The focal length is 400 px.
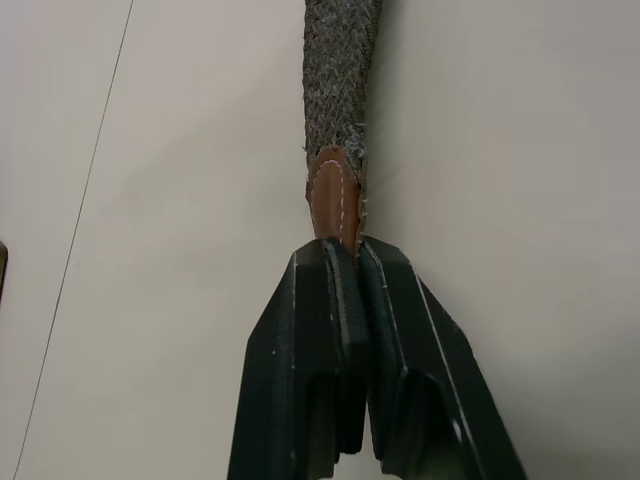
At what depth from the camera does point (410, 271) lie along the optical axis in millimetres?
74

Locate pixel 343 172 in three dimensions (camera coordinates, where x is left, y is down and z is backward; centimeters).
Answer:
(-0.6, -1.5, -9.1)

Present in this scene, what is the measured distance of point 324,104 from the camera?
0.335ft

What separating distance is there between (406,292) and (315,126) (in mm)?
53

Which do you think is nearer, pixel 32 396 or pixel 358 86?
pixel 358 86

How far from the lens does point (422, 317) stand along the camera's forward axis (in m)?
0.065

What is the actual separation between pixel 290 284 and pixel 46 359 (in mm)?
211

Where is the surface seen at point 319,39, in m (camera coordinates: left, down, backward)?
(0.000, -0.054, -0.107)

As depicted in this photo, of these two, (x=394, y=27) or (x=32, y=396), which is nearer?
(x=394, y=27)

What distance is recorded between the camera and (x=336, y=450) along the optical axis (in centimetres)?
6.5

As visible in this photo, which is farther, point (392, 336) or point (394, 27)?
point (394, 27)

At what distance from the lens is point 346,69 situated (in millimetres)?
102

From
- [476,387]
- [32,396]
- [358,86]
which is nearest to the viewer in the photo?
[476,387]

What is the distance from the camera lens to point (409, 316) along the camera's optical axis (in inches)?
2.54

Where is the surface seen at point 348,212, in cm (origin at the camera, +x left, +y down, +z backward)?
(-0.7, -0.6, -8.9)

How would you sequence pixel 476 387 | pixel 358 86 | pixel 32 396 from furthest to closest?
1. pixel 32 396
2. pixel 358 86
3. pixel 476 387

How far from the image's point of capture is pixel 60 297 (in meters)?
0.207

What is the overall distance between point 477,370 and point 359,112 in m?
0.067

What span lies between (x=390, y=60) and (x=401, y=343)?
9.1cm

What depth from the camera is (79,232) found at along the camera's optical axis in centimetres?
20.1

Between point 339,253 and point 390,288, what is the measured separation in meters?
0.013

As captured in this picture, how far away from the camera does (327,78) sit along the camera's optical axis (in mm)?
103
